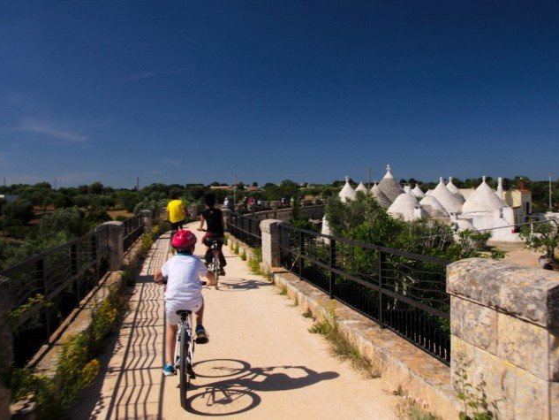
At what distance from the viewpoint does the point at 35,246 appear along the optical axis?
15.3m

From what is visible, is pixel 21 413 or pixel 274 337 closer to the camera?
pixel 21 413

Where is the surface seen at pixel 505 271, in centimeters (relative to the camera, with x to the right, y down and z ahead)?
(153, 41, 282)

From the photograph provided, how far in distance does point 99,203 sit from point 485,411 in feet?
223

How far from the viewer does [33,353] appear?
456 cm

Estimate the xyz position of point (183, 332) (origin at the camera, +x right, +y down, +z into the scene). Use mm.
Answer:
(-902, 1154, 4024)

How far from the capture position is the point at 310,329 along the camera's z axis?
607 centimetres

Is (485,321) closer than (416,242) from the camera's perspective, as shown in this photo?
Yes

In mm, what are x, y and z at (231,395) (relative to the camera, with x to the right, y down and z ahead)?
(-461, 1800, 4139)

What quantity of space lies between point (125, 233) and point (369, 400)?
37.5ft

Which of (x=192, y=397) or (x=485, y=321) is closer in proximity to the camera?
(x=485, y=321)

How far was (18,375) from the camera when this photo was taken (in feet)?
10.6

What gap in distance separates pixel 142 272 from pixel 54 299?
521 cm

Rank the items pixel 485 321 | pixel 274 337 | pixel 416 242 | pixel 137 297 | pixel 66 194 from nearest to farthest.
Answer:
pixel 485 321
pixel 274 337
pixel 137 297
pixel 416 242
pixel 66 194

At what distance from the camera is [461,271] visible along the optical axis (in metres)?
3.18

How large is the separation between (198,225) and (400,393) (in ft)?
80.8

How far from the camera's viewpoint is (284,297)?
8.16 metres

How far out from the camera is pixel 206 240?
29.5 feet

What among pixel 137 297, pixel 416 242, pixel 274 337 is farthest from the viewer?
pixel 416 242

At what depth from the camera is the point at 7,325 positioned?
3.10 metres

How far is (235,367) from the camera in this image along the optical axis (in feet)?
15.8

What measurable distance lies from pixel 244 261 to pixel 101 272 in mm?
4641

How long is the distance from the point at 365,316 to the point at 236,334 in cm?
183
